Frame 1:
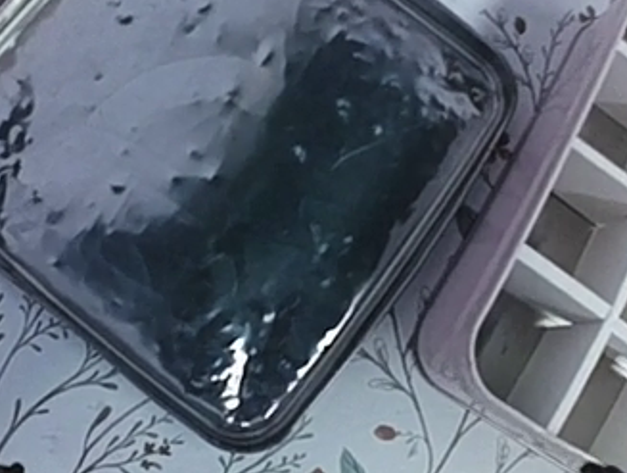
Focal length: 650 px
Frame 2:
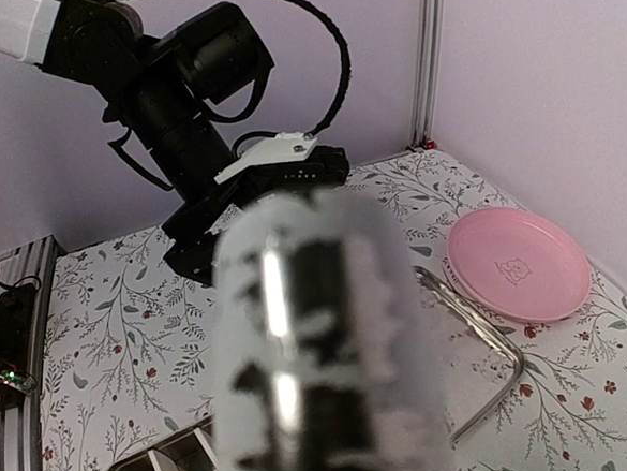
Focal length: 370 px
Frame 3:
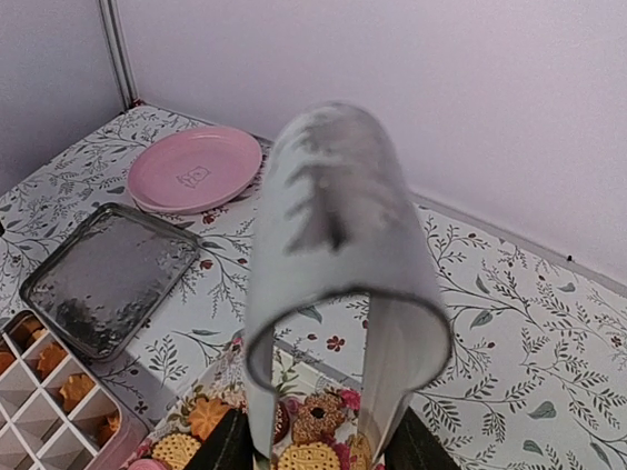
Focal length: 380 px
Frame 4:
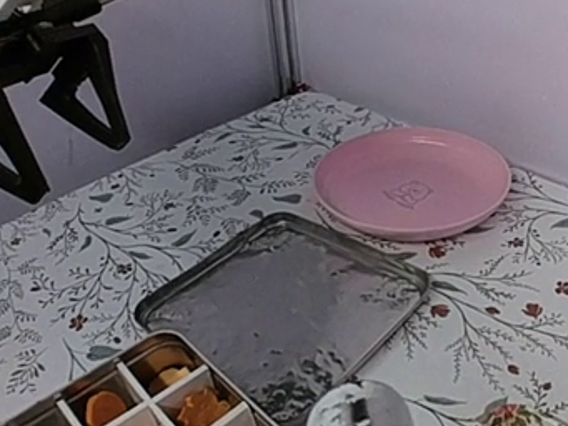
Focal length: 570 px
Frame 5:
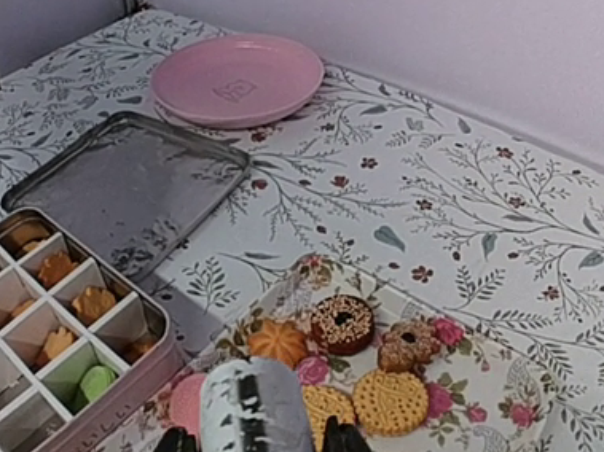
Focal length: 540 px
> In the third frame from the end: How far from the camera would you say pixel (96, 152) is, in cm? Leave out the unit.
58.7
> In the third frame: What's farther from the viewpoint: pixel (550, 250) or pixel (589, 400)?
pixel (550, 250)
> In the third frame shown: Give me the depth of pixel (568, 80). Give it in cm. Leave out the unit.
30.6
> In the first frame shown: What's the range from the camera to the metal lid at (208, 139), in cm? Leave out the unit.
23.8
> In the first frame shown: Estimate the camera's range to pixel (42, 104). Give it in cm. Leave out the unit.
23.3
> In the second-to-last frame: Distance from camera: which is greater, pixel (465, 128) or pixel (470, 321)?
pixel (465, 128)
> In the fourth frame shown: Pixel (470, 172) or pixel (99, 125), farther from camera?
pixel (470, 172)
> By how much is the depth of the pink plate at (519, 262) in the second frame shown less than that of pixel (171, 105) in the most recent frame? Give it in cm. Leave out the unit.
15.2
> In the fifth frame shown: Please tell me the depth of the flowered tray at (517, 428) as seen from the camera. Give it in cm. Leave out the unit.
32.1
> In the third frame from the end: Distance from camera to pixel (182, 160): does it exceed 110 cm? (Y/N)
N.
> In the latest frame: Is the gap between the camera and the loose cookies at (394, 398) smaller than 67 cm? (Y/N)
Y.
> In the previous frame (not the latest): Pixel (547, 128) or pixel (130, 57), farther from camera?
pixel (130, 57)
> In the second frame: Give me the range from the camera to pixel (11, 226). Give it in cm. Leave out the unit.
47.7
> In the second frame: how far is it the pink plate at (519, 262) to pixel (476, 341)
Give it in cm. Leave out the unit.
14.3
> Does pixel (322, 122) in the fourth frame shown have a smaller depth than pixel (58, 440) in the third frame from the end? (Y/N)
N.
